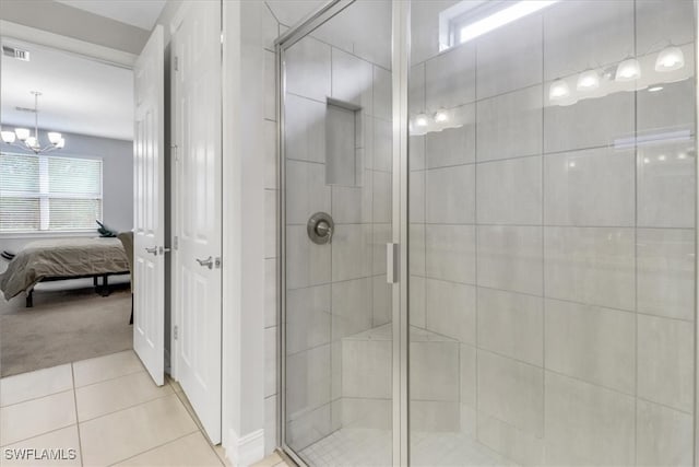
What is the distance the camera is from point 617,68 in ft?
4.46

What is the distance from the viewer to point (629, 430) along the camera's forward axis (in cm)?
134

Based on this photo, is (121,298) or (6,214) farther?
(6,214)

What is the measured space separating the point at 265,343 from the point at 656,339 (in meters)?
1.50

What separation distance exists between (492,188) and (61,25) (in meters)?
2.89

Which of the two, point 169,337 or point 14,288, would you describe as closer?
point 169,337

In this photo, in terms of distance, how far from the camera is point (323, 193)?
1614 mm

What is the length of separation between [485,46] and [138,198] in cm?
250

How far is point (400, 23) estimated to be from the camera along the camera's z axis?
125cm

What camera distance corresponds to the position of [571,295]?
4.92 ft

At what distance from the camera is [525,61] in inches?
64.1

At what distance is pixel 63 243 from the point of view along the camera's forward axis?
15.5 feet

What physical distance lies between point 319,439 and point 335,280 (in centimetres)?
72

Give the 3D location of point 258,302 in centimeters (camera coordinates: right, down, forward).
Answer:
(-40, 30, 158)

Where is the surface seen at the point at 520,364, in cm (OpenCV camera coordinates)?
(78, 60, 164)

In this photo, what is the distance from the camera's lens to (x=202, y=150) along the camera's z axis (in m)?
1.78

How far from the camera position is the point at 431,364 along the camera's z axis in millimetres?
1631

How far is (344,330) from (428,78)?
3.92 ft

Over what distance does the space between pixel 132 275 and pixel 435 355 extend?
2.93 meters

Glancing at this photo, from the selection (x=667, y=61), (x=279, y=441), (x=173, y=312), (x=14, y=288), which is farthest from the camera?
(x=14, y=288)

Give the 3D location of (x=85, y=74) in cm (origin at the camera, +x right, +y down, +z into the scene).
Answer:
(-276, -166, 376)

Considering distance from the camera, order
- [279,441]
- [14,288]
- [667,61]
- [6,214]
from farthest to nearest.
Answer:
[6,214], [14,288], [279,441], [667,61]

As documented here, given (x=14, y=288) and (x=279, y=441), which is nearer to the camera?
(x=279, y=441)
